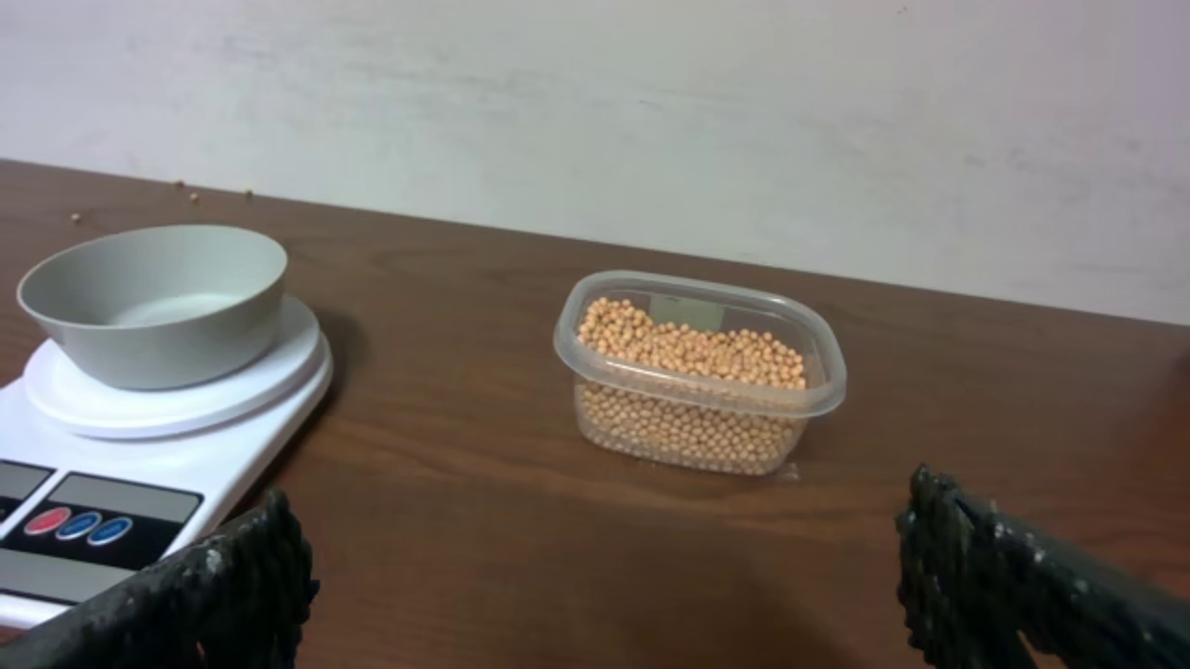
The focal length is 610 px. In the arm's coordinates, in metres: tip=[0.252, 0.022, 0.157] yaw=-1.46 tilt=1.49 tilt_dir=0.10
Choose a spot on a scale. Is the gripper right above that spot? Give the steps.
Scale: pixel (131, 465)
Spot straight below the gripper: below the picture
Error right in the picture ~ -0.205 m
Error up in the picture ~ 0.149 m
Picture right, in the arm's axes = (cos(yaw), sin(yaw)) = (cos(-1.46), sin(-1.46)) = (0.111, -0.994)
Picture up, in the arm's axes = (-sin(yaw), cos(yaw)) = (0.994, 0.111)
Move = error right * picture right + error up * picture up = -0.205 * (0.111, -0.994) + 0.149 * (0.994, 0.111) = (0.125, 0.220) m
Target = tip + move = (0.252, 0.022) + (0.125, 0.220) = (0.377, 0.242) m
Distance to move = sqrt(0.125**2 + 0.220**2) = 0.253 m
Lined up (within 0.02 m)? 0.253 >= 0.02, so no
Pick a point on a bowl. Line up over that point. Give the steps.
Bowl: pixel (155, 300)
Spot straight below the gripper: below the picture
Error right in the picture ~ -0.253 m
Error up in the picture ~ 0.257 m
Picture right, in the arm's axes = (cos(yaw), sin(yaw)) = (cos(-1.46), sin(-1.46)) = (0.111, -0.994)
Picture up, in the arm's axes = (-sin(yaw), cos(yaw)) = (0.994, 0.111)
Move = error right * picture right + error up * picture up = -0.253 * (0.111, -0.994) + 0.257 * (0.994, 0.111) = (0.227, 0.280) m
Target = tip + move = (0.252, 0.022) + (0.227, 0.280) = (0.479, 0.302) m
Distance to move = sqrt(0.227**2 + 0.280**2) = 0.360 m
Already lined up (within 0.02 m)? 0.360 >= 0.02, so no
